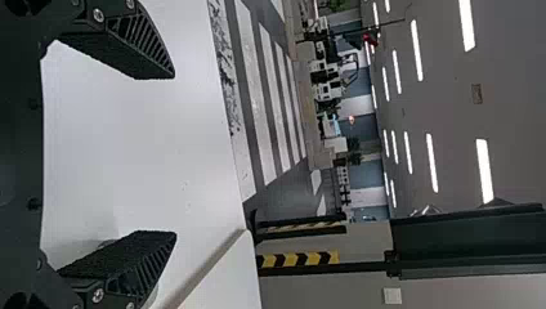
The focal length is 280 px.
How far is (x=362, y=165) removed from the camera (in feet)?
35.61

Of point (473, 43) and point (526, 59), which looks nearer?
point (526, 59)

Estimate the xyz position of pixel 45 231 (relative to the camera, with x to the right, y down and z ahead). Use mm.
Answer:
(-204, 69, 245)

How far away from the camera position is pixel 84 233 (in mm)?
279

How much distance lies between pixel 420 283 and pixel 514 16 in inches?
104.55

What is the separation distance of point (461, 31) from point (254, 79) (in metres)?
2.89

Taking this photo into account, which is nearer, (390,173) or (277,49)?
(277,49)

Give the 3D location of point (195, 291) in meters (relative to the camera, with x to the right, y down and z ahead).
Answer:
(-0.121, 0.203, 0.408)

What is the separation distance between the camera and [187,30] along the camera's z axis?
544 mm

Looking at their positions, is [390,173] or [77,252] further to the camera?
[390,173]

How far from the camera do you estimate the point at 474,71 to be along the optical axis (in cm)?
354.8

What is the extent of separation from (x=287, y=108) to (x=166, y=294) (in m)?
4.89

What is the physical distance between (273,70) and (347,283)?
132.56 inches

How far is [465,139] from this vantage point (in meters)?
4.13

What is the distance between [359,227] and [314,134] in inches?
192.41

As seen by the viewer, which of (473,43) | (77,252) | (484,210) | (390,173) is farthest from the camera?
(390,173)

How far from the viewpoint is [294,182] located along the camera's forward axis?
4787mm

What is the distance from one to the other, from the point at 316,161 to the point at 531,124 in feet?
14.25

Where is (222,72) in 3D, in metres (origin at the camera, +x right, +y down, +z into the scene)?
(-0.499, -0.730, 2.528)

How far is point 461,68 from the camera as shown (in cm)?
393.4

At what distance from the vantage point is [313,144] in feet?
23.47

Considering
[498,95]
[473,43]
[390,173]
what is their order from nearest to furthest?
[498,95], [473,43], [390,173]

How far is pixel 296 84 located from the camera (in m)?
6.55
